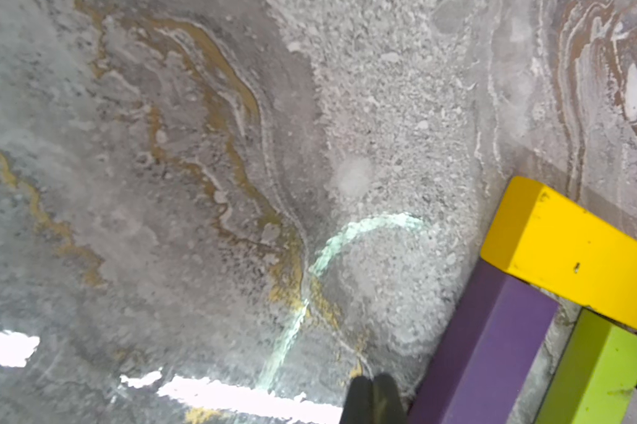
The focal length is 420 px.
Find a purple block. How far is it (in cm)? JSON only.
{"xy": [498, 325], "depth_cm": 13.6}
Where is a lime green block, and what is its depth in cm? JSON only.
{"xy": [581, 415], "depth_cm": 16.0}
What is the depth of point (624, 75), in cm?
16.4
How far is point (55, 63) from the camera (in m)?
0.092
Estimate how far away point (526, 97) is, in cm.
14.6
